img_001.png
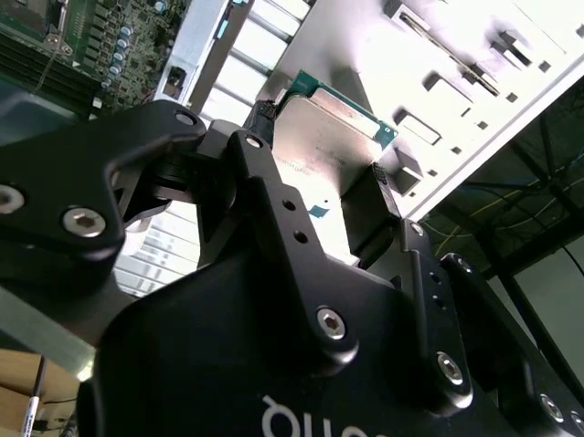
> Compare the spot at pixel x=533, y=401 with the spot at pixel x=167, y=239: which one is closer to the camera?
The spot at pixel x=533, y=401.
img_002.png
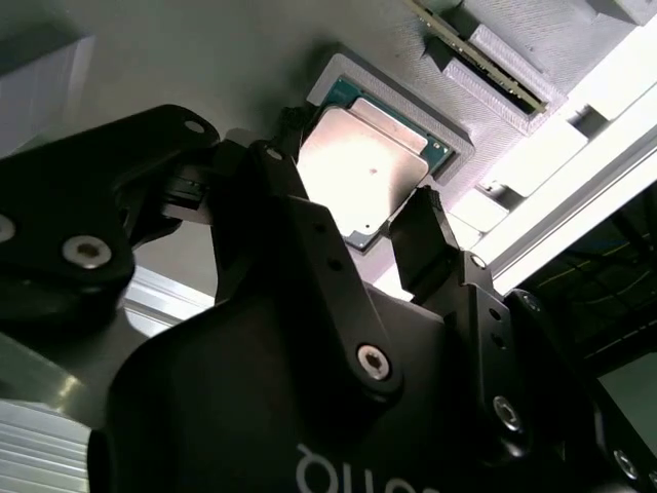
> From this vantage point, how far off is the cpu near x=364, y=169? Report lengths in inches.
~5.6 inches.
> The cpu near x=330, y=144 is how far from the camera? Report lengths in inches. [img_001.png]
~5.7 inches.
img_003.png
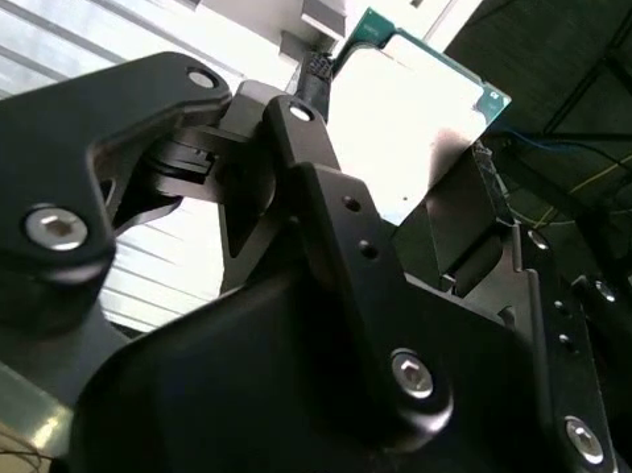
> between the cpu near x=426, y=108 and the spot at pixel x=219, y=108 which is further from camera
The cpu near x=426, y=108.
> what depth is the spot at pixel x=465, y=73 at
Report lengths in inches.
~5.4 inches.
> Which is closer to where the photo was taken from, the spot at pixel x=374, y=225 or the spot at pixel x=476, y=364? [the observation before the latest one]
The spot at pixel x=476, y=364.
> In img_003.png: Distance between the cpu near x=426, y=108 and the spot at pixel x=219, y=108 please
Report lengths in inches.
~2.5 inches.
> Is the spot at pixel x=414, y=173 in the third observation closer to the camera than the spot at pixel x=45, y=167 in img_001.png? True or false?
False.
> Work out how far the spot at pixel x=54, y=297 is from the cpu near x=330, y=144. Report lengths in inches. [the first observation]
~4.3 inches.
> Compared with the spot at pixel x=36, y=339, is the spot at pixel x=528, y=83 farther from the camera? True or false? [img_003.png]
True.
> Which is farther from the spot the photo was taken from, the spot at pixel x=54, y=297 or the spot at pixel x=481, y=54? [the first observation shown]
The spot at pixel x=481, y=54.
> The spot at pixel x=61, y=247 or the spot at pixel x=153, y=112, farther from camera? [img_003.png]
The spot at pixel x=153, y=112.
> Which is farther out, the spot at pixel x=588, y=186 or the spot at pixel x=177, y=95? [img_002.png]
The spot at pixel x=588, y=186.
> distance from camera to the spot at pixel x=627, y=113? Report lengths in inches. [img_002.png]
~5.8 inches.
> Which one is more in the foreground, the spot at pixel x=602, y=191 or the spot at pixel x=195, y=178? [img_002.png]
The spot at pixel x=195, y=178.
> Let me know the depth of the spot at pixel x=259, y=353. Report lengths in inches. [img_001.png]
~2.6 inches.
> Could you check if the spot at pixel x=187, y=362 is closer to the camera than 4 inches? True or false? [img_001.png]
True.
